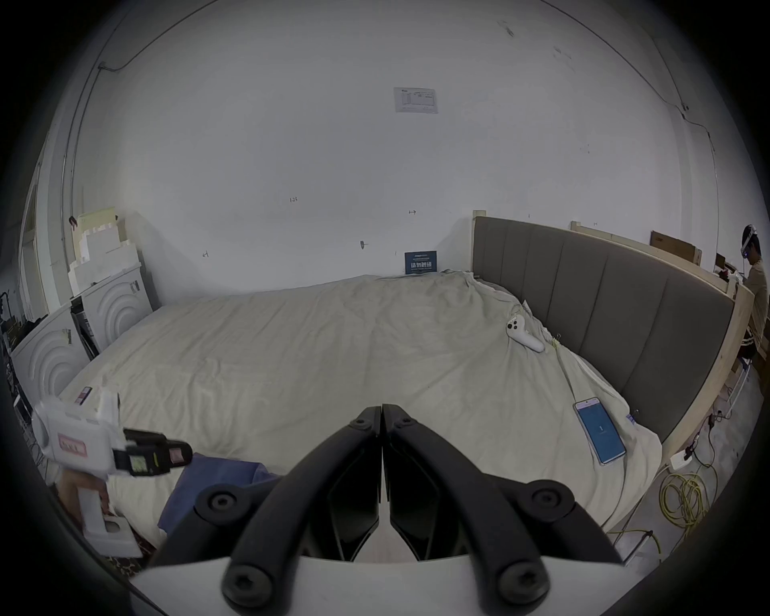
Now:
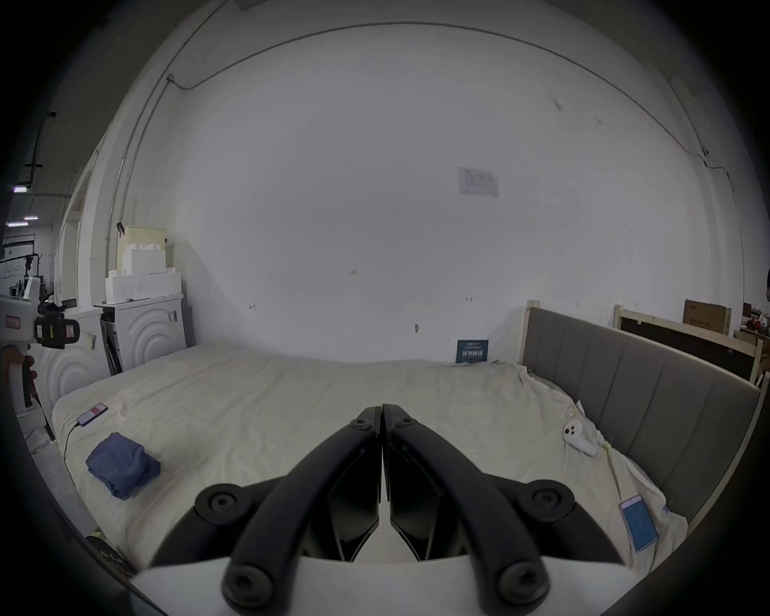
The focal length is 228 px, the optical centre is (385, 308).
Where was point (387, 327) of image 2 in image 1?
[333, 248]
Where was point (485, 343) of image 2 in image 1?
[433, 254]
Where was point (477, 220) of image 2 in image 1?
[414, 135]
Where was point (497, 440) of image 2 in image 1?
[435, 334]
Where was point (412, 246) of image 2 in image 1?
[349, 166]
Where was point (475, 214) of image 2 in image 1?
[413, 130]
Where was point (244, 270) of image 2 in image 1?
[192, 220]
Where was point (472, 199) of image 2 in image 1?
[409, 116]
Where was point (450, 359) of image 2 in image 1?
[399, 272]
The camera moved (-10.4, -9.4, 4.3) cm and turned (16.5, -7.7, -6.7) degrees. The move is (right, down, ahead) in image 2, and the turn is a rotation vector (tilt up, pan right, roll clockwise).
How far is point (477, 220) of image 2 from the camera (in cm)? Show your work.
Match in image 1: (414, 135)
Lens distortion: too large to triangulate
Depth ≈ 106.6 cm
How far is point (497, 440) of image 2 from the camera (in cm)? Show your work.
Match in image 1: (435, 334)
Lens distortion: too large to triangulate
Depth ≈ 50.1 cm
